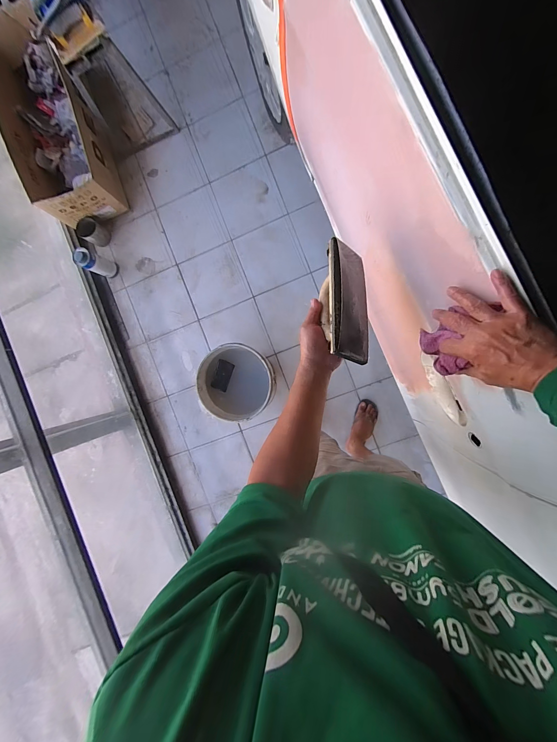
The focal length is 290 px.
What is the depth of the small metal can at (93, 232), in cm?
145.2
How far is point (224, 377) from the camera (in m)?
1.216
